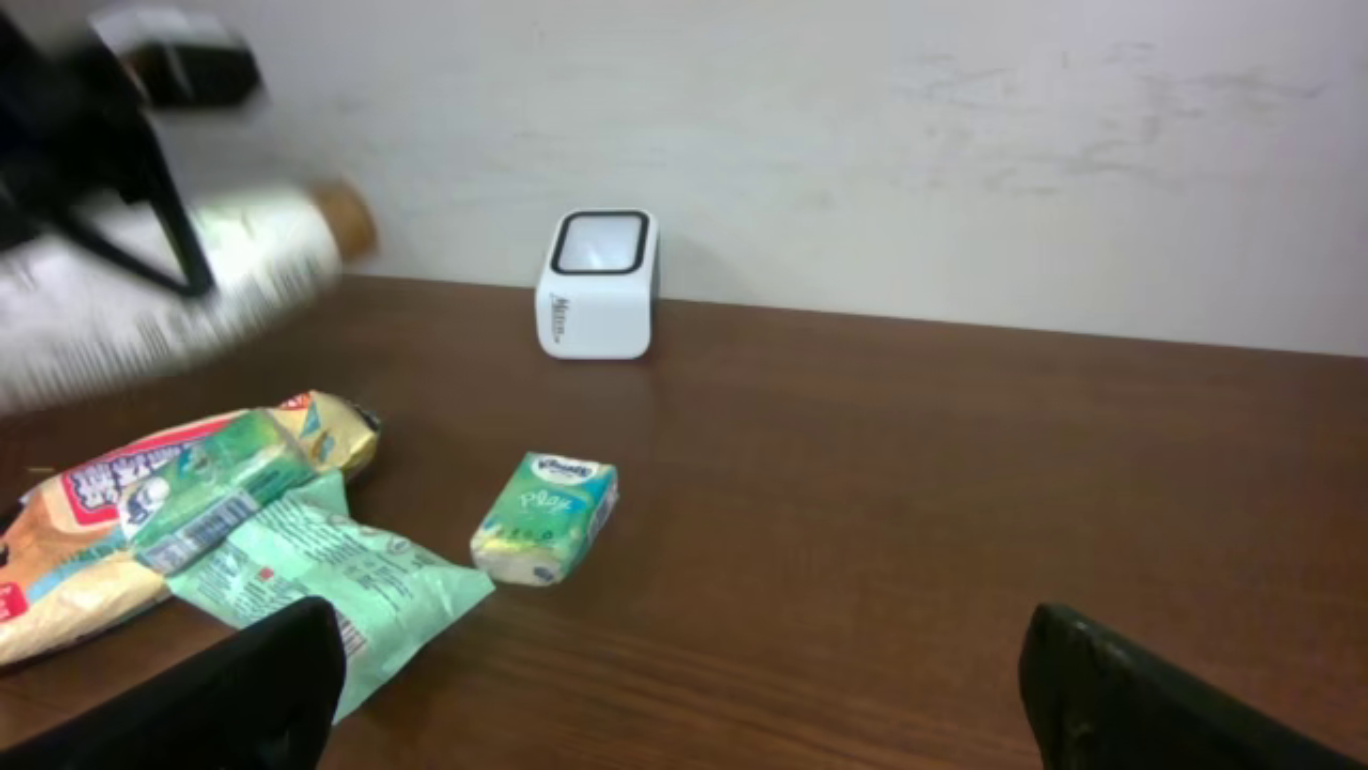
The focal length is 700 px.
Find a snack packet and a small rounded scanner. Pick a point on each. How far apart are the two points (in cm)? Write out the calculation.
Snack packet: at (78, 587), depth ≈ 30.2 cm
Small rounded scanner: at (601, 274), depth ≈ 53.8 cm
Difference across the image ≈ 26.8 cm
Depth difference = 53.8 - 30.2 = 23.6 cm
Distance = √(difference across the image² + depth difference²) = √(26.8² + 23.6²) = 35.7 cm
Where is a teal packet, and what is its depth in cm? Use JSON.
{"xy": [296, 555], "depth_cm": 30.0}
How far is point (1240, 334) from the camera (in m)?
0.53
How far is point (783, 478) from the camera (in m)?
0.41
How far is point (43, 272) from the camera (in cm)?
29.7
